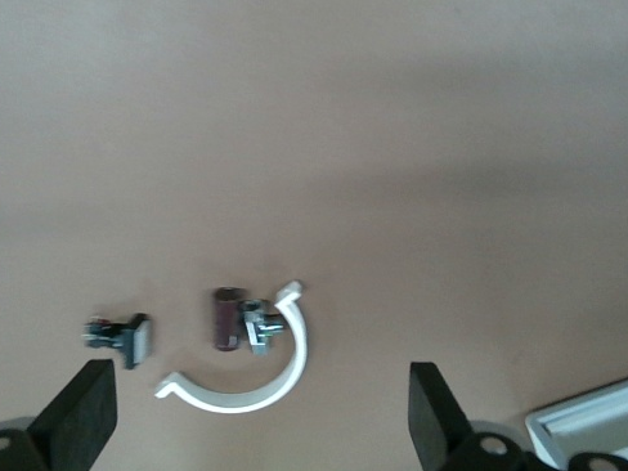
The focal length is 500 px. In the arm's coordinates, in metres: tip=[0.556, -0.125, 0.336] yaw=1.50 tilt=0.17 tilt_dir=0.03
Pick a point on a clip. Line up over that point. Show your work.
Clip: pixel (285, 381)
Going straight down, the gripper lands at: (276, 174)
Error right in the image ≈ 0.002 m
Error up in the image ≈ -0.230 m
Image right, in the arm's axes = (cos(yaw), sin(yaw)) = (cos(1.50), sin(1.50)) = (0.071, 0.997)
Image up, in the arm's axes = (-sin(yaw), cos(yaw)) = (-0.997, 0.071)
Move = error right × image right + error up × image up = 0.002 × (0.071, 0.997) + (-0.230) × (-0.997, 0.071) = (0.229, -0.014) m
New position = tip + move = (0.556, -0.125) + (0.229, -0.014) = (0.785, -0.139) m
Length of the move = √(0.229² + (-0.014)²) = 0.229 m
Lined up before moving (within 0.02 m)? 0.229 ≥ 0.02, so no
